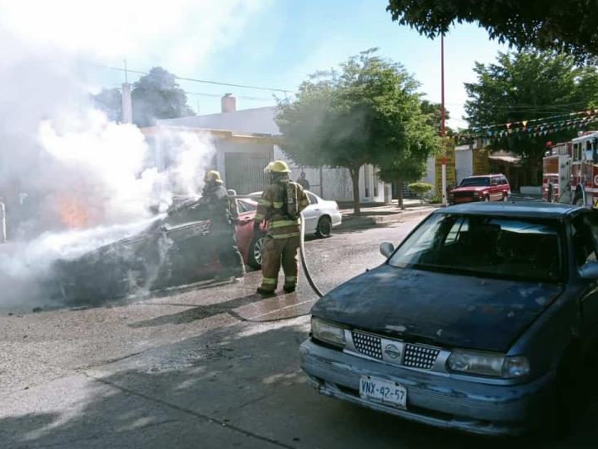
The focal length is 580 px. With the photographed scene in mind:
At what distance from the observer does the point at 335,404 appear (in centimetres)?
416

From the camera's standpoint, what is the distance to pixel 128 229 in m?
8.72

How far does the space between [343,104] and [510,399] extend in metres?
15.7

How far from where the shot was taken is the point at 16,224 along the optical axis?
1387 cm

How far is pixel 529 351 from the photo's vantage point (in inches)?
126

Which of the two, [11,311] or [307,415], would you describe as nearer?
[307,415]

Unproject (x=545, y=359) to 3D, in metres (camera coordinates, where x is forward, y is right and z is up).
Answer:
(3.33, 1.41, -0.77)

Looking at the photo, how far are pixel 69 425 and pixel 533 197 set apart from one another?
37561 millimetres

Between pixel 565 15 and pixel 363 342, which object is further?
pixel 565 15

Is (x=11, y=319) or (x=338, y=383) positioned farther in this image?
(x=11, y=319)

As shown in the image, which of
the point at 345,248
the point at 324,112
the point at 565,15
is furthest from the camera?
the point at 324,112

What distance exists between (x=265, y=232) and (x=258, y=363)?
513 centimetres

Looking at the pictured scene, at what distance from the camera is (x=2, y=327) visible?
6.56 metres

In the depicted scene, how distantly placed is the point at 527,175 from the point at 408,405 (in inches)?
1747

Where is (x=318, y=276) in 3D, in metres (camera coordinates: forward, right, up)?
(9.31, 0.32, -0.84)

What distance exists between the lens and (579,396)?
432 cm

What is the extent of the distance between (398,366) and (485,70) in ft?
129

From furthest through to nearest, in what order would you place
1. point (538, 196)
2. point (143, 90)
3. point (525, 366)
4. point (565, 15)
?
point (538, 196), point (143, 90), point (565, 15), point (525, 366)

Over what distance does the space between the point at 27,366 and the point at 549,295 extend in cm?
436

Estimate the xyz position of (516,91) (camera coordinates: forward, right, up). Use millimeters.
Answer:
(37087, 13900, 8504)

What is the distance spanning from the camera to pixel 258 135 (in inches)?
957

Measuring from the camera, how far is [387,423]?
3833 mm

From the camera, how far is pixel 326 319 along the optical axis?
3821 mm
